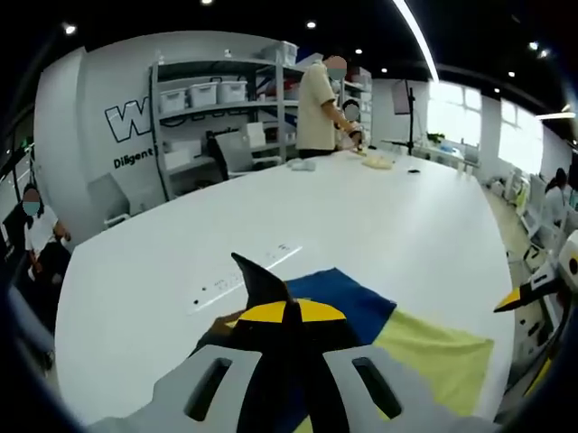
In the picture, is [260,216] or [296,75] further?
[296,75]

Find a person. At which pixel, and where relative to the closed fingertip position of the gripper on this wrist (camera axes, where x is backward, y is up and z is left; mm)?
(318, 99), offset (-1052, 883, -182)

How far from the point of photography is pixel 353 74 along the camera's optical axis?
357.7cm

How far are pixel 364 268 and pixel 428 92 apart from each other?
233.09 inches

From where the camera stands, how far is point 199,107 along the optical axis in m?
1.476

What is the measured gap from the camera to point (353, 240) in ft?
1.482

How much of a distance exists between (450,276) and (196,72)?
2.796m

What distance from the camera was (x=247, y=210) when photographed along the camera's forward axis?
61.2 cm

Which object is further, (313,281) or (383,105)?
(383,105)

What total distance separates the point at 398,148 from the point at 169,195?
227.8 centimetres

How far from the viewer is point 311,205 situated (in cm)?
62.7

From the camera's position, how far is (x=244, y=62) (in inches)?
63.91

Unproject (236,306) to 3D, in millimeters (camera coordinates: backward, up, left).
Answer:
(-296, -155, 99)

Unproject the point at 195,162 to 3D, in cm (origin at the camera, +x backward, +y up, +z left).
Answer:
(-167.5, 53.3, 96.8)

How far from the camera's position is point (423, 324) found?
0.221 metres

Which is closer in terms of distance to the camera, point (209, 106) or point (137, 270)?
point (137, 270)

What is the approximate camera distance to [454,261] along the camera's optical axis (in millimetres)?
340

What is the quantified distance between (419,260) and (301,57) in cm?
407.7
